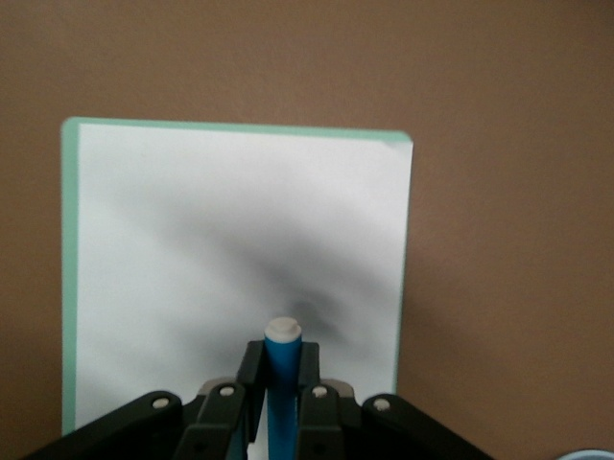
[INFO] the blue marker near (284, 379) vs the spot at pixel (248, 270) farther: the spot at pixel (248, 270)
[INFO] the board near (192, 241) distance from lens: 24 cm
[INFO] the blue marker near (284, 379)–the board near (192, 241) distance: 12 cm
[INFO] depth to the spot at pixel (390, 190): 24 cm
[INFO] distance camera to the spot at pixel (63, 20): 23 cm
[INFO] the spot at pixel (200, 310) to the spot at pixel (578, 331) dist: 25 cm
